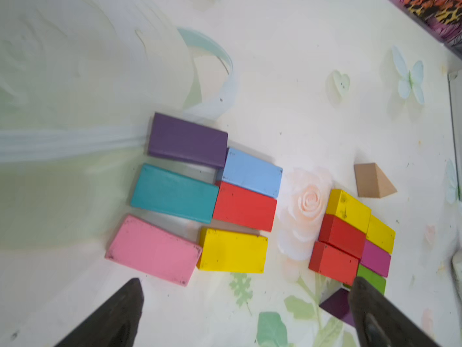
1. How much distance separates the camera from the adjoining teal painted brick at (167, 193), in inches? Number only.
6.4
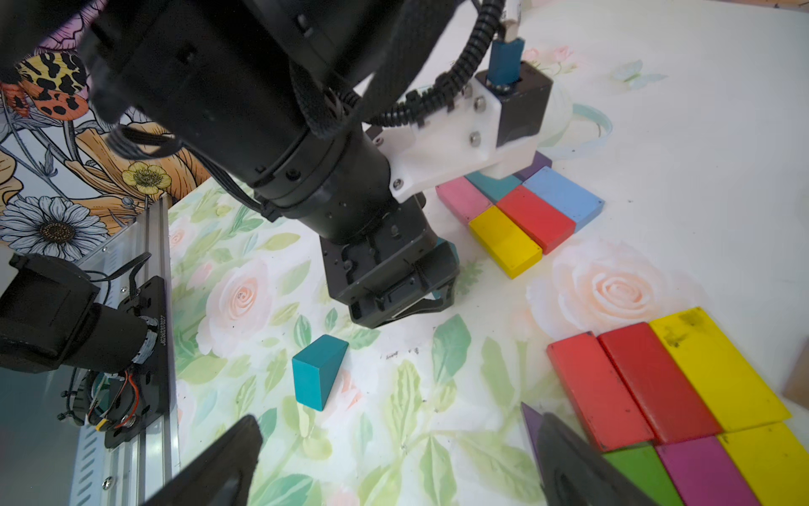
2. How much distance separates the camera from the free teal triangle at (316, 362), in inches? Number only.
9.1
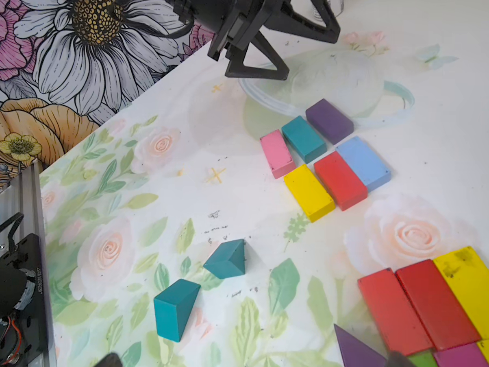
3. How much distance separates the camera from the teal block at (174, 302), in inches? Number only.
10.6
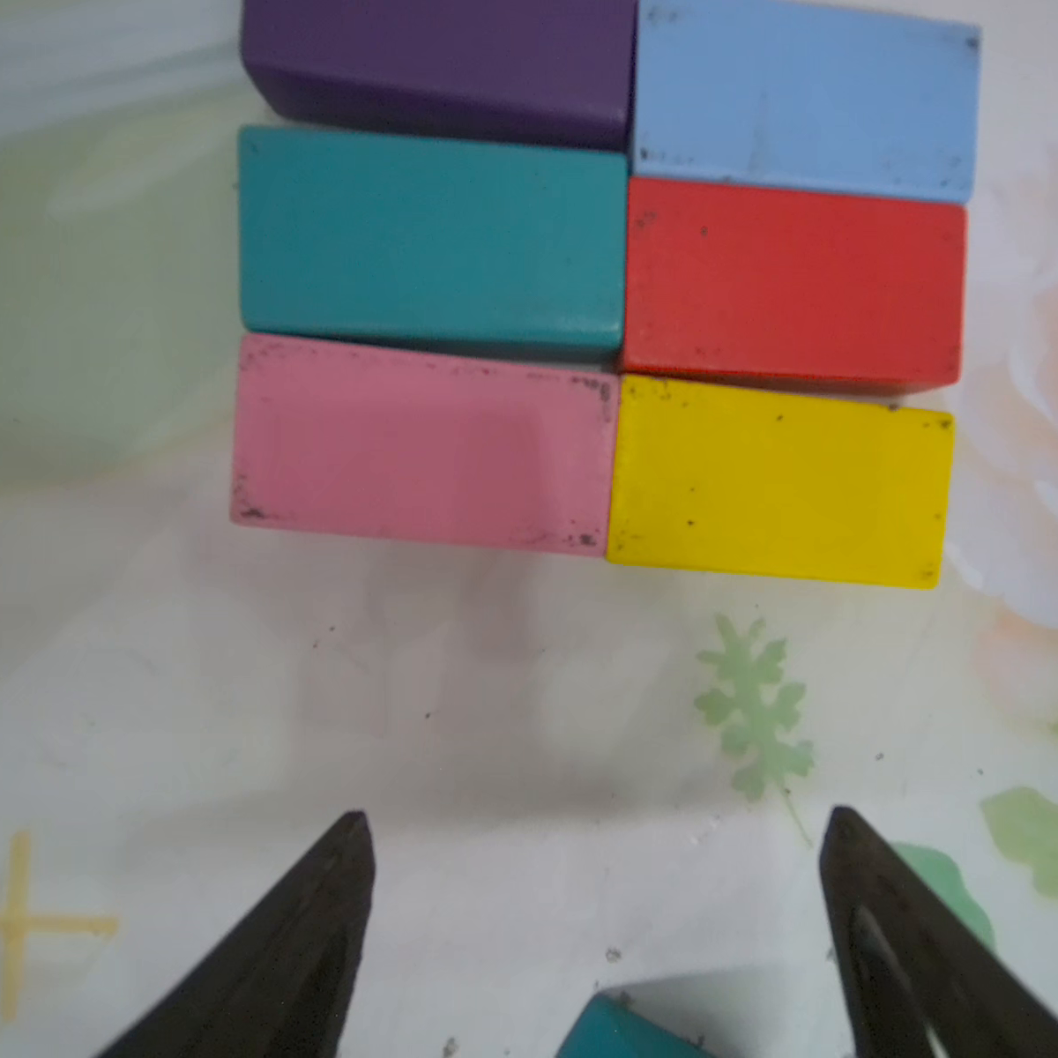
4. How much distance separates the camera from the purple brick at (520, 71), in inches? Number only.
3.7
